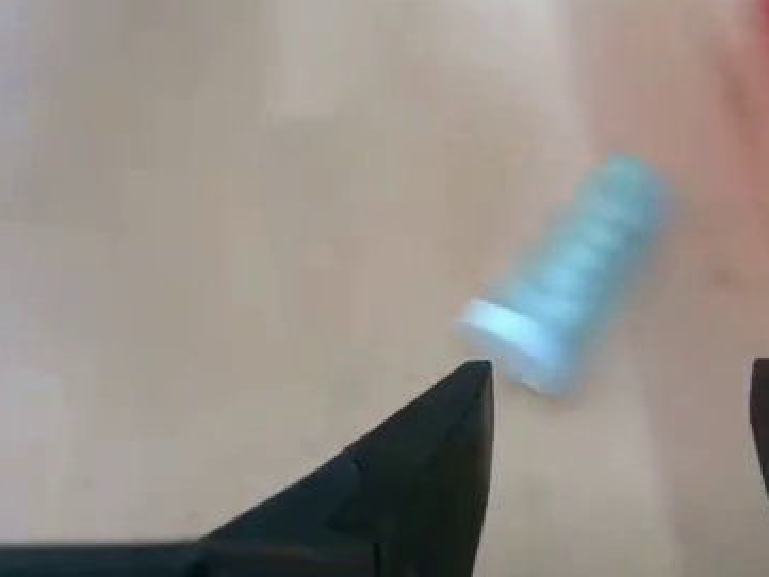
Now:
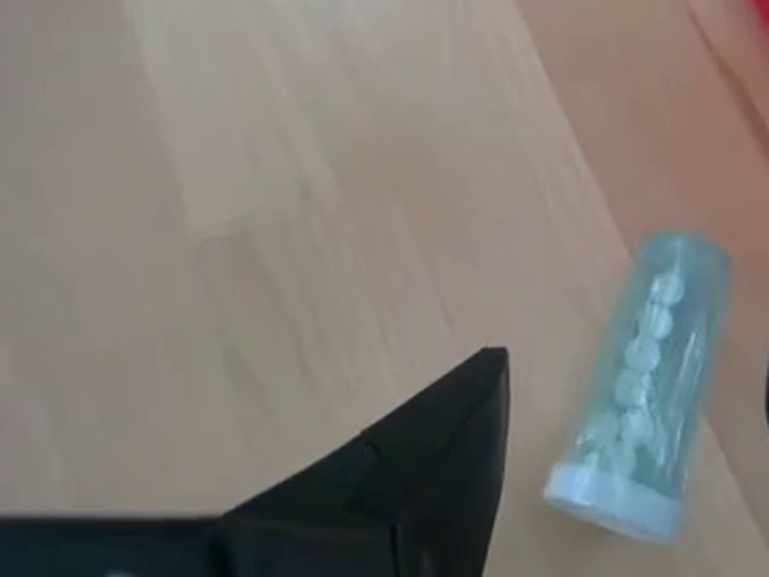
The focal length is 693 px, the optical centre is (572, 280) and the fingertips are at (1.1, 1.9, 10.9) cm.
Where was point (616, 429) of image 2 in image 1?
[534, 301]
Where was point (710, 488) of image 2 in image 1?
[621, 378]
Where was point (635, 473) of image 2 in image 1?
[546, 331]
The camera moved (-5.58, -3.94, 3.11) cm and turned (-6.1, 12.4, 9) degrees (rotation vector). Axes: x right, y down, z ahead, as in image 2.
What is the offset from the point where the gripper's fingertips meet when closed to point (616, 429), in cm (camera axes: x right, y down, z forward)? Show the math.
Same point in image 1: (534, 301)
Lens distortion: small
Without the rotation = (534, 301) rotated by (6.1, -12.4, -9) degrees = (378, 245)
Shift in x = 378 − 616 = -238 px
Pixels from centre = 378 − 572 = -194 px
Depth = (focal length × move right − pixels from centre × move ahead) ÷ shift = (693 × (-5.58) − (-194) × 3.11) ÷ (-238) = (-3866.94 − (-603.34)) ÷ (-238) = -3263.6 ÷ (-238) = 13.7 cm
Right of the camera = (x − centre x) × depth ÷ focal length = (616 − 572) × 13.7 ÷ 693 = 0.9 cm
Down from the camera = (y − centre y) × depth ÷ focal length = (429 − 280) × 13.7 ÷ 693 = 2.9 cm
From the fingertips = (right, down, depth) − fingertips = (0.9, 2.9, 13.7) − (1.1, 1.9, 10.9) = (-0.2, 1.0, 2.8) cm
Between the fingers? no
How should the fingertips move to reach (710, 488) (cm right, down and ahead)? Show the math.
Same point in image 1: (621, 378)
Lens distortion: small
Without the rotation = (621, 378) rotated by (6.1, -12.4, -9) degrees = (480, 307)
Shift in x = 480 − 710 = -230 px
Pixels from centre = 480 − 572 = -92 px
Depth = (focal length × move right − pixels from centre × move ahead) ÷ shift = (693 × (-5.58) − (-92) × 3.11) ÷ (-230) = (-3866.94 − (-286.12)) ÷ (-230) = -3580.82 ÷ (-230) = 15.6 cm
Right of the camera = (x − centre x) × depth ÷ focal length = (710 − 572) × 15.6 ÷ 693 = 3.1 cm
Down from the camera = (y − centre y) × depth ÷ focal length = (488 − 280) × 15.6 ÷ 693 = 4.7 cm
From the fingertips = (right, down, depth) − fingertips = (3.1, 4.7, 15.6) − (1.1, 1.9, 10.9) = (2.0, 2.8, 4.7) cm
Between the fingers? no
